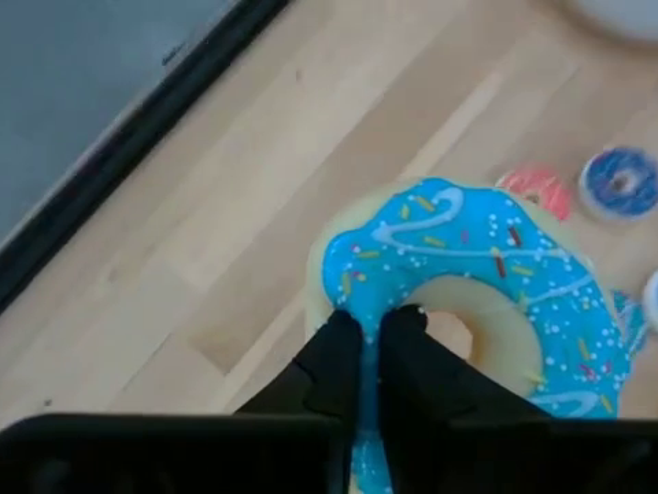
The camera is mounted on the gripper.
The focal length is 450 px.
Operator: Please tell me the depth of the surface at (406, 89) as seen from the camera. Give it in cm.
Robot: 32.0
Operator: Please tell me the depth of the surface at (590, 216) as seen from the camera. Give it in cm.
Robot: 29.8
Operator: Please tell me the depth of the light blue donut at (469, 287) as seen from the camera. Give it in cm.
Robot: 10.2
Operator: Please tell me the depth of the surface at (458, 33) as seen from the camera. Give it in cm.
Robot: 32.6
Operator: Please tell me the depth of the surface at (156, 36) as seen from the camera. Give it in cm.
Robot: 122.5
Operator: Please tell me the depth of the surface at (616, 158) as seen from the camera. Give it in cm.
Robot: 29.5
